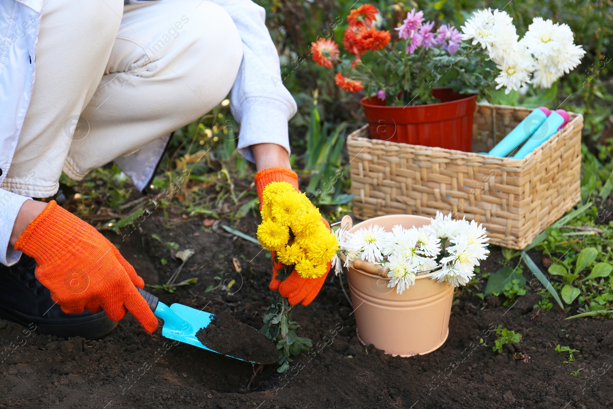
Operator: Can u tell how long the clump of soil near x=237, y=340 is
Robot: That's around 10 cm.
Operator: How long is the wicker basket near x=472, y=177 in actual size?
Robot: 36 cm end to end.
Operator: Compare the depth of the wicker basket near x=472, y=177 and the beige metal bucket near x=402, y=310. Which is farther?
Robot: That's the wicker basket.
Operator: i wonder if the beige metal bucket near x=402, y=310 is wider than 30 cm
Robot: no
